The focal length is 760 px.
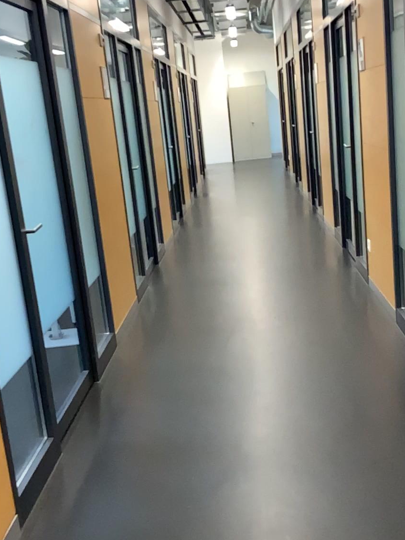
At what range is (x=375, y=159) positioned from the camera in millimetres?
4799

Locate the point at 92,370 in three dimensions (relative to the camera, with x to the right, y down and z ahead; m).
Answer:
(-0.62, 0.57, 4.28)

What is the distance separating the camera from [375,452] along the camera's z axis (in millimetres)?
3089

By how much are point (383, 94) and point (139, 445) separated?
255 centimetres

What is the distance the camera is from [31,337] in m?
3.32

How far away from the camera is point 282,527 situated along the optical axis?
2614 millimetres

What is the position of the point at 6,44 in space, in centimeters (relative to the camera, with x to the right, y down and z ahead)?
(-85, -98, 337)

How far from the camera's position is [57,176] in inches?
161

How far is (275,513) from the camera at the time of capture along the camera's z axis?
2.71 metres

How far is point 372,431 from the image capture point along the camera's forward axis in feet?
10.8

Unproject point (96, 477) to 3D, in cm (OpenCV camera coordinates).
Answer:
(-44, 86, 313)

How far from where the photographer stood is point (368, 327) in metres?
4.77

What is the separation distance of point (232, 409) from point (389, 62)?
2.19 metres

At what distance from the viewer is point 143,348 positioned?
4700 mm
